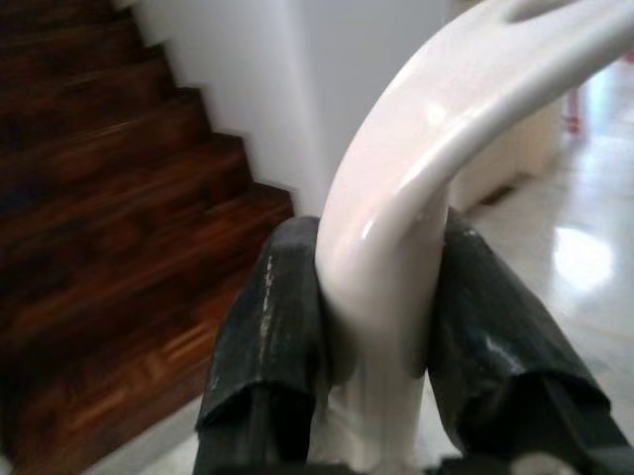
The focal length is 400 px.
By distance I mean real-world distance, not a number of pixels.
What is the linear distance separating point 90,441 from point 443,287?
3.387ft

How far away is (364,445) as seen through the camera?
0.278 feet

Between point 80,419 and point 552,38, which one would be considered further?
point 80,419

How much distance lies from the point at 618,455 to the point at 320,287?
0.07m

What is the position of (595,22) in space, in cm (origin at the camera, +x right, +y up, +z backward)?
(5.1, 3.9, -7.4)

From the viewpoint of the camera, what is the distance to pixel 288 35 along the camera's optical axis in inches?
35.15

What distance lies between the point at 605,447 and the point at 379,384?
51 millimetres

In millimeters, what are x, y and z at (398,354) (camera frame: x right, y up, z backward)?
(14, -21, -69)

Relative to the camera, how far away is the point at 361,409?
7.8cm

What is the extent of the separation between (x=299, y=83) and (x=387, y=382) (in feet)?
3.09

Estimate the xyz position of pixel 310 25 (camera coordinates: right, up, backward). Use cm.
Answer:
(-1.7, 46.2, -89.4)

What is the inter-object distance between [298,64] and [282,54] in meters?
0.06

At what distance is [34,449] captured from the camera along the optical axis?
2.756 feet

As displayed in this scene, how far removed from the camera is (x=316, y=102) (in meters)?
0.95

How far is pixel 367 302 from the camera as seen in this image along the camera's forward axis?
0.06 metres

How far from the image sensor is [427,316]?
0.07 metres

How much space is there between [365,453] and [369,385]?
0.078 feet

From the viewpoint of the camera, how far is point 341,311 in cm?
6.4

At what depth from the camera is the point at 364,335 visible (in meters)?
0.07

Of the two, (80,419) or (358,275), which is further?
(80,419)
